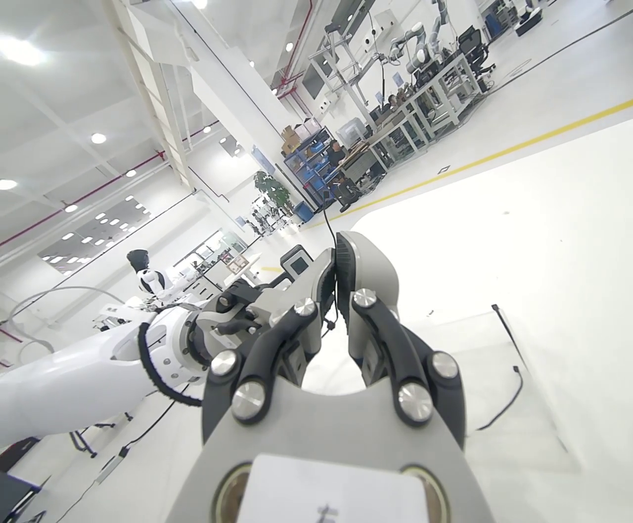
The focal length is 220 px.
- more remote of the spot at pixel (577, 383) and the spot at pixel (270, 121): The spot at pixel (270, 121)
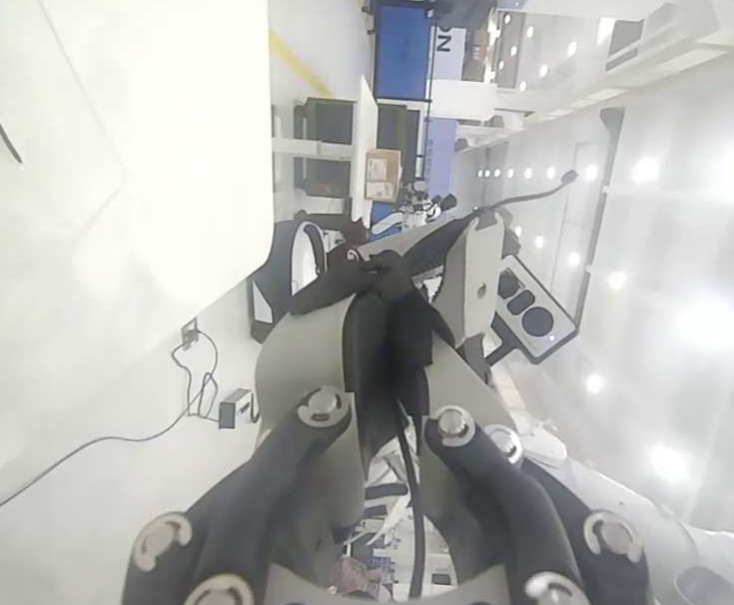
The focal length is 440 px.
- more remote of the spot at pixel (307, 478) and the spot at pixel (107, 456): The spot at pixel (107, 456)
